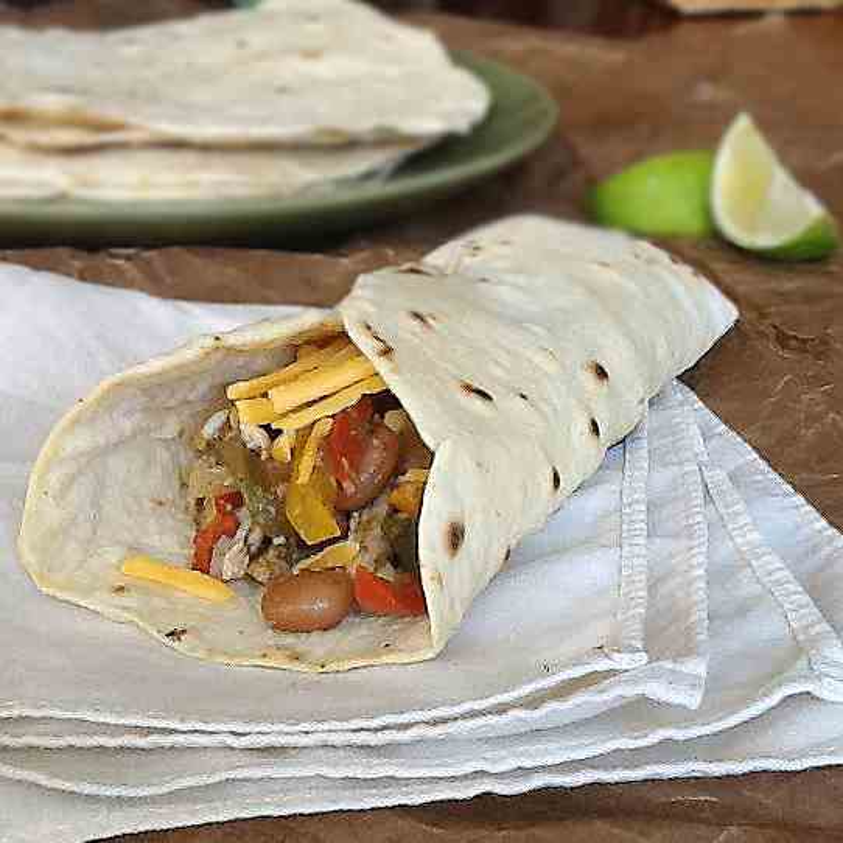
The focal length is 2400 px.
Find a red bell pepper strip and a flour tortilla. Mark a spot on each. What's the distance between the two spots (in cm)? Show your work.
Red bell pepper strip: at (215, 529), depth ≈ 44.7 cm
Flour tortilla: at (468, 391), depth ≈ 42.7 cm
Offset across the image ≈ 5.3 cm
Depth offset = 44.7 - 42.7 = 2.0 cm
Distance = √(offset across the image² + depth offset²) = √(5.3² + 2.0²) = 5.7 cm
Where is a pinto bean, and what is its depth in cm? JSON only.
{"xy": [307, 601], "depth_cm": 42.4}
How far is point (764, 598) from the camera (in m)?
0.427
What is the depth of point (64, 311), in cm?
50.9
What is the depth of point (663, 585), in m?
0.425
